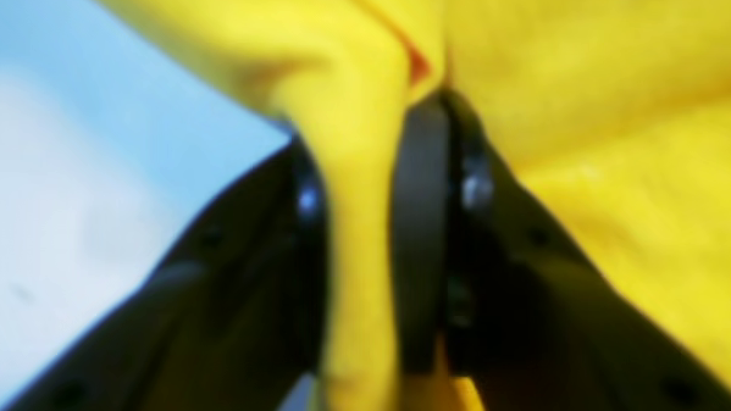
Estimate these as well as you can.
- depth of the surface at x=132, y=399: 0.061 meters
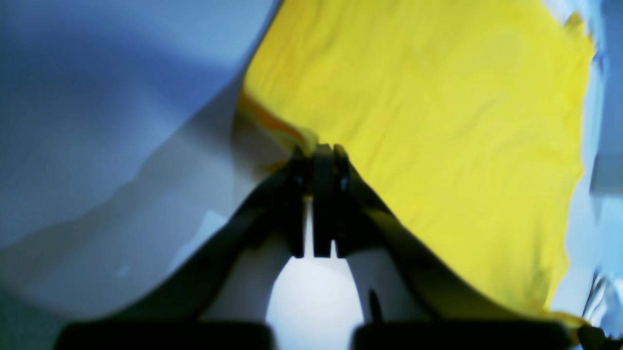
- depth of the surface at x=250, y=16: 0.175 meters
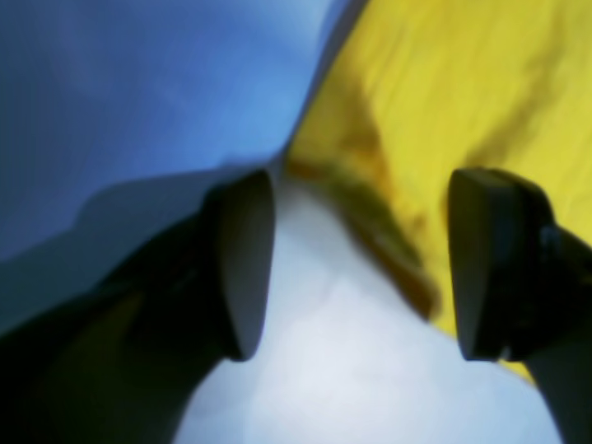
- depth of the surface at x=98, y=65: 0.091 meters
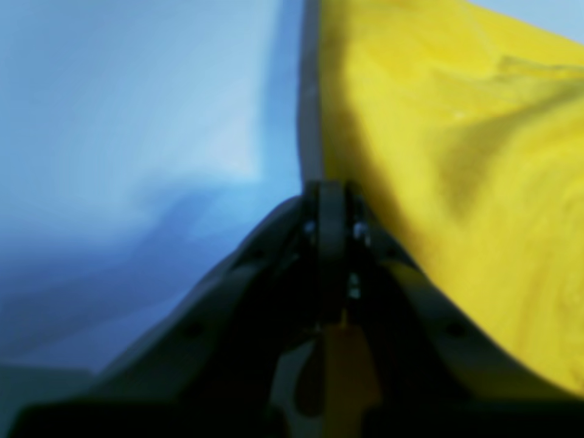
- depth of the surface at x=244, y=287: 0.073 meters
